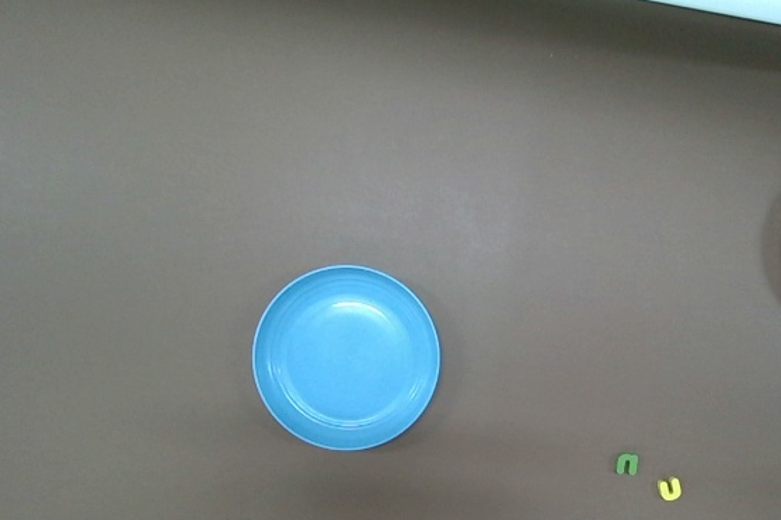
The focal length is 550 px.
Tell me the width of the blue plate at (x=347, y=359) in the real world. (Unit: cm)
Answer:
20 centimeters.
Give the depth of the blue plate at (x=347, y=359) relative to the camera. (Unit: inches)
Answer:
23 inches.
